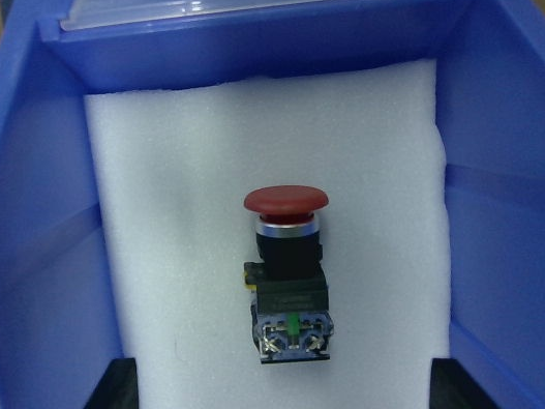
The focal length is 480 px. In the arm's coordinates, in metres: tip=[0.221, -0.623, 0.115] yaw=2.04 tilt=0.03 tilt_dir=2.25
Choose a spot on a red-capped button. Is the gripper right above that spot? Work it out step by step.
Red-capped button: pixel (283, 203)
Spot straight below the gripper: (275, 310)
Gap right in the image ≈ 0.003 m
Gap up in the image ≈ 0.049 m
Image right, in the arm's axes = (cos(yaw), sin(yaw)) = (cos(2.04), sin(2.04)) = (-0.452, 0.892)
Image up, in the arm's axes = (-sin(yaw), cos(yaw)) = (-0.892, -0.452)
Move = gap right × image right + gap up × image up = 0.003 × (-0.452, 0.892) + 0.049 × (-0.892, -0.452) = (-0.045, -0.019) m
Goal = tip + move = (0.221, -0.623) + (-0.045, -0.019) = (0.176, -0.642) m
Distance to move = √((-0.045)² + (-0.019)²) = 0.049 m
Lined up (within 0.02 m)? 0.049 ≥ 0.02, so no
